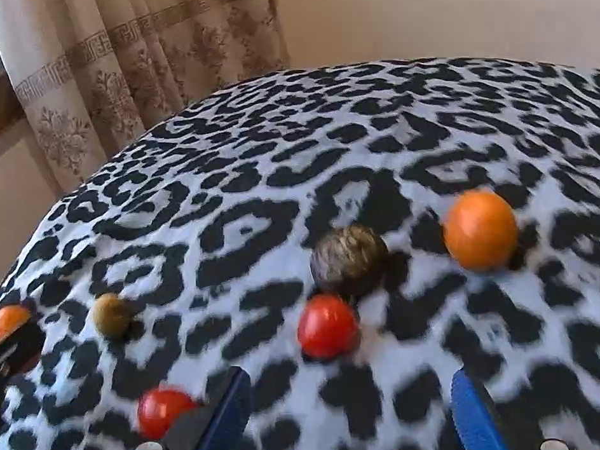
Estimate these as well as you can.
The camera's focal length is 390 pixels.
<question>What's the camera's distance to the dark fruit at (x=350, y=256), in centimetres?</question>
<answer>19.4</answer>
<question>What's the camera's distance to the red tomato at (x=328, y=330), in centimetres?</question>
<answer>17.0</answer>
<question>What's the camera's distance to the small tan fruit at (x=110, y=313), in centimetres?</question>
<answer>20.5</answer>
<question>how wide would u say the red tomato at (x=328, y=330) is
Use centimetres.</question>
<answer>2.6</answer>
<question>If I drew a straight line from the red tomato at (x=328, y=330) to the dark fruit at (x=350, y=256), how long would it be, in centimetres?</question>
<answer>4.2</answer>
